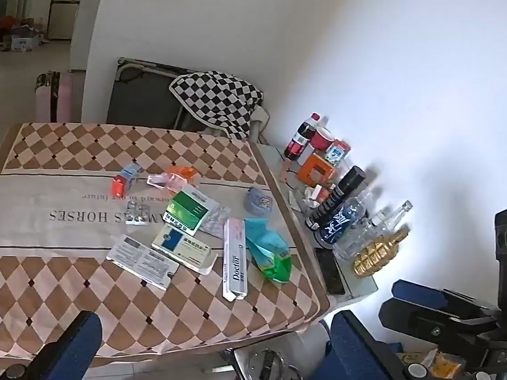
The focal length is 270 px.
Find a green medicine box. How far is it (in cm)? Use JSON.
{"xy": [189, 207], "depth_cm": 48.8}
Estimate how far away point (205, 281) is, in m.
0.46
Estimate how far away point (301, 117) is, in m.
0.94
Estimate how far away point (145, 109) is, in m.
1.15
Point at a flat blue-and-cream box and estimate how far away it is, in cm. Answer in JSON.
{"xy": [180, 242], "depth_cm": 48.0}
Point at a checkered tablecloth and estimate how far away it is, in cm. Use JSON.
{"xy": [43, 285], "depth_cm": 35.8}
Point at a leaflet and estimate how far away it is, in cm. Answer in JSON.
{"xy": [143, 261], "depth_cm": 43.6}
